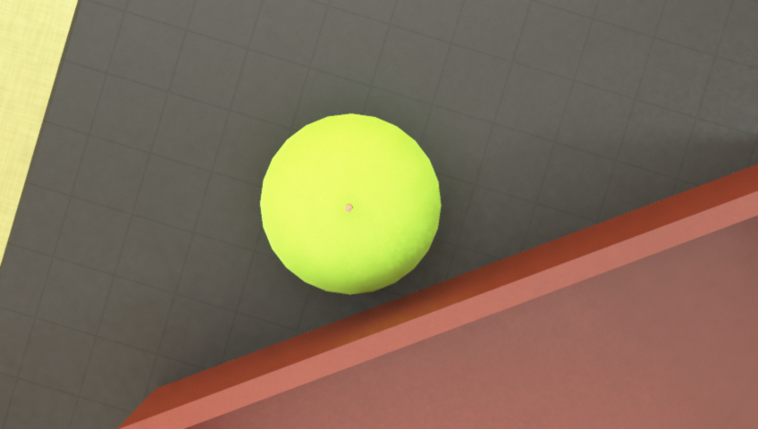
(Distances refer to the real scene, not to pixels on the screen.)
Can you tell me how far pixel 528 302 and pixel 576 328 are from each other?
0.064 feet

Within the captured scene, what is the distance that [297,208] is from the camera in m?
0.445

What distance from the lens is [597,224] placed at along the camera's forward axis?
1.623 ft

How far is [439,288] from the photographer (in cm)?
48.1

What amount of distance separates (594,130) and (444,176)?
5.7 centimetres

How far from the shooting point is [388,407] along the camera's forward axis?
1.632ft

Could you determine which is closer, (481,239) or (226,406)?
(226,406)

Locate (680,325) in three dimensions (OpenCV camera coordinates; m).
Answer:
(0.109, 0.040, 0.496)

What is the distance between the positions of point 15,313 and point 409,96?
6.44 inches

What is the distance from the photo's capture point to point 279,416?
49.8 centimetres

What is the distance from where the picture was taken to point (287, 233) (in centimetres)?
44.9

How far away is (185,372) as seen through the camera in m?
0.500

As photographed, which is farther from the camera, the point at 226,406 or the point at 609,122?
the point at 609,122

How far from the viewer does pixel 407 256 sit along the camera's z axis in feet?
1.485

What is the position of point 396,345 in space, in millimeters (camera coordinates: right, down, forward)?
(5, 40, 424)

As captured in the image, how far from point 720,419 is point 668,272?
0.057 m

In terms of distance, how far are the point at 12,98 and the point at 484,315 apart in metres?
1.015

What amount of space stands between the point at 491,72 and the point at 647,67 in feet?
0.185

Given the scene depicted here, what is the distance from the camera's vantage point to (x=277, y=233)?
453 millimetres

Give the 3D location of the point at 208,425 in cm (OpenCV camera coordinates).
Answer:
(-6.2, 7.7, 49.8)
